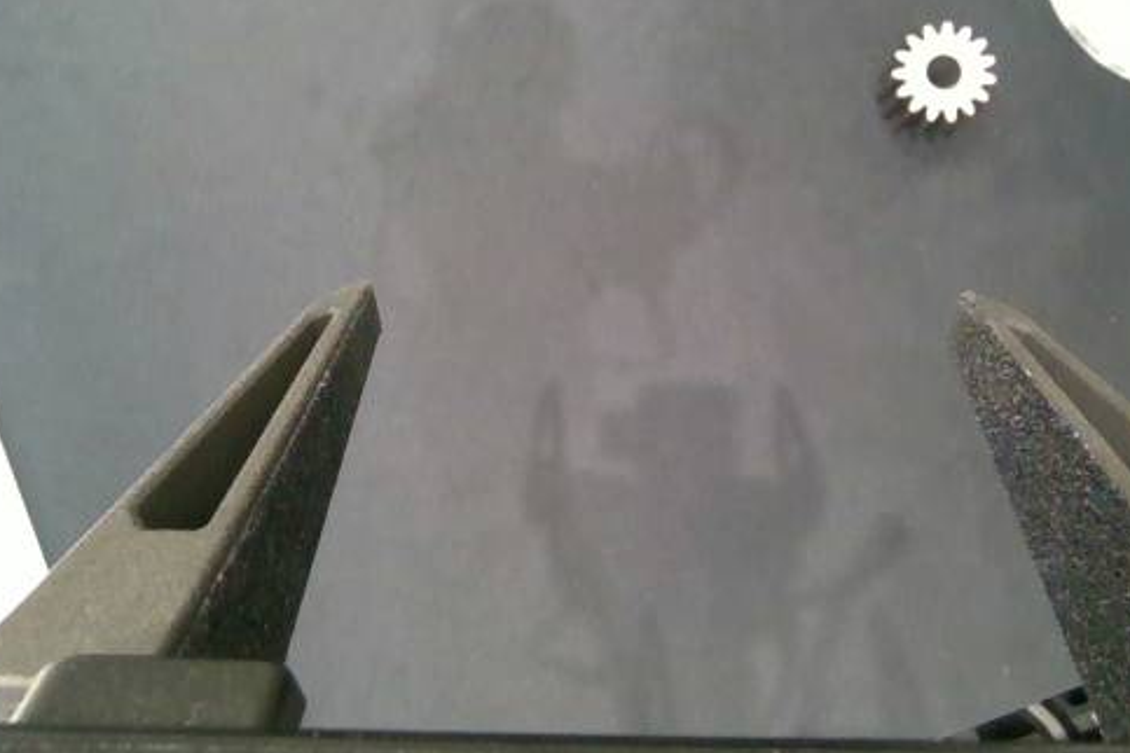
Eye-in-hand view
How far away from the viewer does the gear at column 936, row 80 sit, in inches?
approx. 13.0in

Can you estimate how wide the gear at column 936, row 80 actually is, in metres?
approx. 0.043m

